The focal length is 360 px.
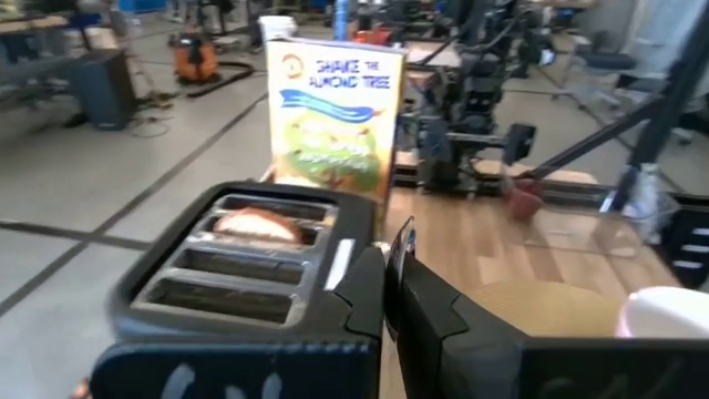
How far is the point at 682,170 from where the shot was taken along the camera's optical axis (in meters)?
2.87

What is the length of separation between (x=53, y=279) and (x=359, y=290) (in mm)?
2199

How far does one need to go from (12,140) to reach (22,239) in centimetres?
160.4

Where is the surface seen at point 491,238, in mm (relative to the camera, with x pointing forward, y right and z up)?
(656, 246, -67)

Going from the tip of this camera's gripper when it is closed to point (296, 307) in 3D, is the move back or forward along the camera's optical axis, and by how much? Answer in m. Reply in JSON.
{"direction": "forward", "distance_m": 0.198}

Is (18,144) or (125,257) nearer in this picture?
(125,257)

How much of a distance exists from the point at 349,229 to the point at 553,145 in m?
3.21

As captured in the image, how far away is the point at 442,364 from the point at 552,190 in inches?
32.71

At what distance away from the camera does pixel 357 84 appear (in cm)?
51.8

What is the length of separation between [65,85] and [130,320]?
4.28 meters

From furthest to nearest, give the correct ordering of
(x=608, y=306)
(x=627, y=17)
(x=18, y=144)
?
(x=627, y=17), (x=18, y=144), (x=608, y=306)

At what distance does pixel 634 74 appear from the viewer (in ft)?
12.98

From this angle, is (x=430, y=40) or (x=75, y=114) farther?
(x=75, y=114)

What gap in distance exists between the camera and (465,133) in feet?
1.90

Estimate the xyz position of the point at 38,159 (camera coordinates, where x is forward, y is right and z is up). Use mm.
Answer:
(2705, -2433, 331)

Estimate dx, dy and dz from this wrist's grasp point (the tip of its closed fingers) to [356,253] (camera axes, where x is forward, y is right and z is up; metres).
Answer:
(0.251, -0.011, -0.032)

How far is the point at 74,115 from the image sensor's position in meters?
3.46

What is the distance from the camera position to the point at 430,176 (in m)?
0.79

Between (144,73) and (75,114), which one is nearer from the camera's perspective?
(75,114)

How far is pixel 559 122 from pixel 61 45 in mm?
4656

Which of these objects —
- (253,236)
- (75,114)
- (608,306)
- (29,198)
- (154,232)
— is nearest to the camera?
(253,236)

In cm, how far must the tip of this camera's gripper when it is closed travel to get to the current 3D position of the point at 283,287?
24.3

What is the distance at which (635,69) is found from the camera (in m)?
3.95

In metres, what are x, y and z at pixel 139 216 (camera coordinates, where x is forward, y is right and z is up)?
(2.130, -1.305, -0.085)

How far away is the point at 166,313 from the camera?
29.2 cm

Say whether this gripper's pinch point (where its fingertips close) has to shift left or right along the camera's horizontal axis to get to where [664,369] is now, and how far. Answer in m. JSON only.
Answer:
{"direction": "right", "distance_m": 0.022}

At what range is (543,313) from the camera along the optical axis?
510 mm
